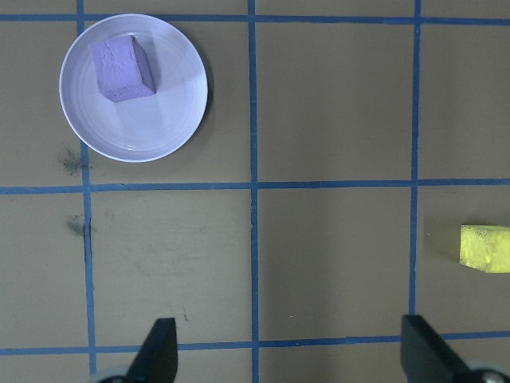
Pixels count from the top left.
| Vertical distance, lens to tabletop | 21.3 inches |
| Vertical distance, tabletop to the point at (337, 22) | 0.0 inches |
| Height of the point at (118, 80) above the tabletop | 2.5 inches |
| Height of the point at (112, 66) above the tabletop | 2.5 inches |
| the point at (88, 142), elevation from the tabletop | 1.0 inches |
